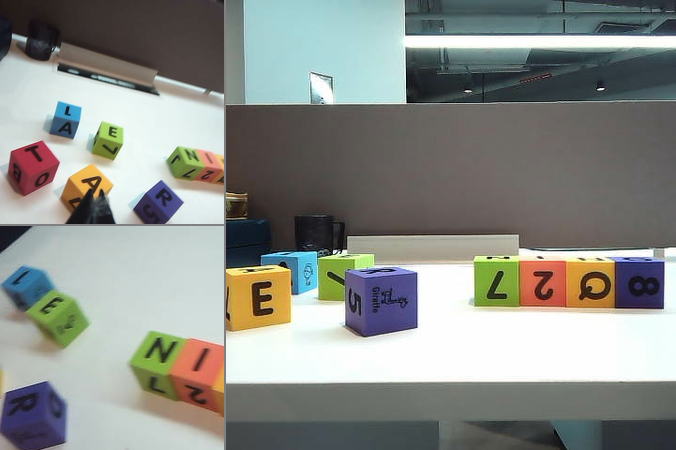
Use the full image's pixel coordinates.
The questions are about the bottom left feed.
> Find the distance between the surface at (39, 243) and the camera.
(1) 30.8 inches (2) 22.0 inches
1
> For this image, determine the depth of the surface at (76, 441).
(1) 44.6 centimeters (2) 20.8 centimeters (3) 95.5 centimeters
1
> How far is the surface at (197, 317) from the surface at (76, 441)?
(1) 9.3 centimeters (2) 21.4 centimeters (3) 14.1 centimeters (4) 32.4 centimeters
2
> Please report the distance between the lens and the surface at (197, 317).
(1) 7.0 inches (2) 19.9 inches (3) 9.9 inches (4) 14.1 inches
2
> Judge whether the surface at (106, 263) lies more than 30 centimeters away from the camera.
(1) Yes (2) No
1
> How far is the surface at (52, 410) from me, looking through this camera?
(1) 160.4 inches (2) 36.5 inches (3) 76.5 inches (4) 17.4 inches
4
